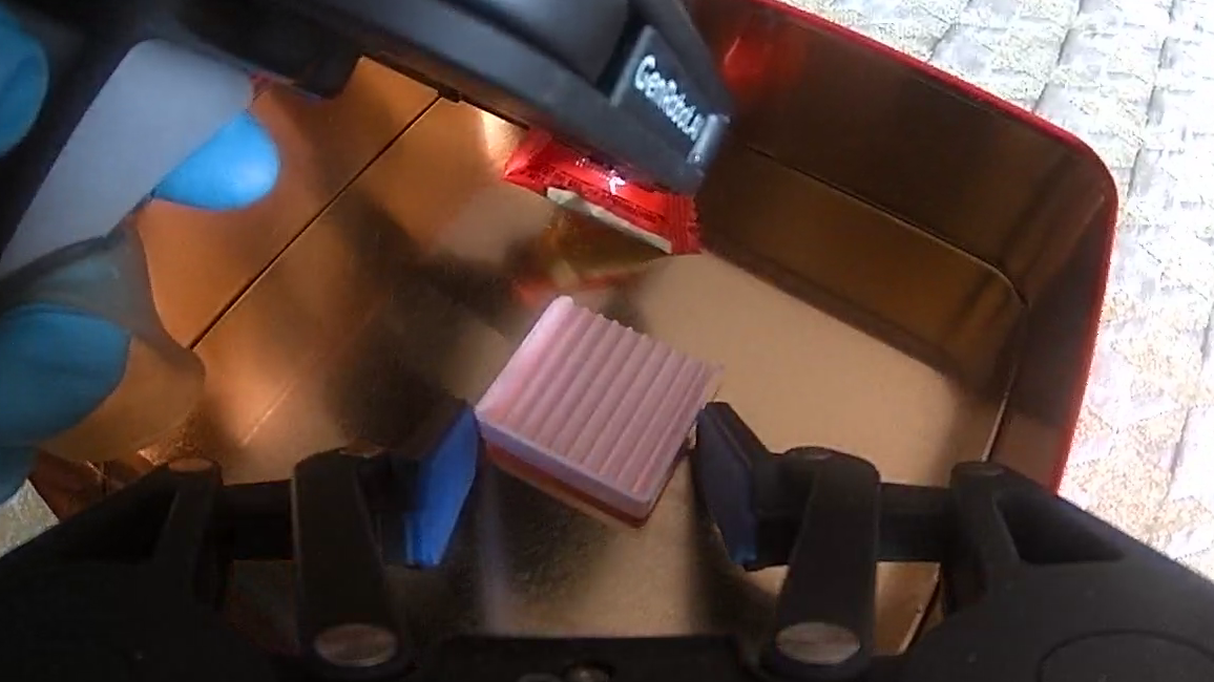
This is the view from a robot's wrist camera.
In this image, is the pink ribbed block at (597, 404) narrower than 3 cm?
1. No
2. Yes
1. No
